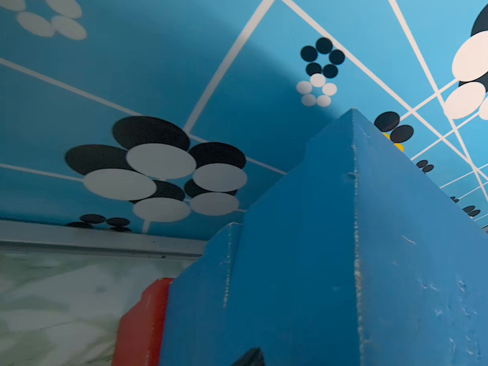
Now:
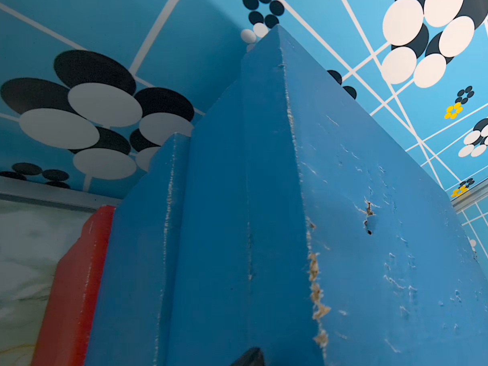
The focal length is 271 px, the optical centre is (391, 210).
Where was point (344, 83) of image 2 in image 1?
[402, 122]
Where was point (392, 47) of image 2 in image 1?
[460, 83]
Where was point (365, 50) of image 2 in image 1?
[429, 89]
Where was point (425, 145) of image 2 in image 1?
[481, 172]
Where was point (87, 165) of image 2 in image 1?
[146, 212]
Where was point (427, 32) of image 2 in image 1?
out of view
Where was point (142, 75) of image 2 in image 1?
[196, 133]
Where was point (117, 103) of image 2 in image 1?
[173, 159]
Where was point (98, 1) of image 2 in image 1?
[153, 70]
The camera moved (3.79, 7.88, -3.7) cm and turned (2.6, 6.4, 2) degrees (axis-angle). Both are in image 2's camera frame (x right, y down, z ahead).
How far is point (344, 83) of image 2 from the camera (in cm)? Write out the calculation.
Same point in image 1: (402, 122)
Lens distortion: small, but non-square pixels can throw off triangulation
Estimated depth ≈ 37.7 cm
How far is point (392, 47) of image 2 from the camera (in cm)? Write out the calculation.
Same point in image 1: (460, 83)
Lens distortion: small, but non-square pixels can throw off triangulation
Estimated depth ≈ 36.1 cm
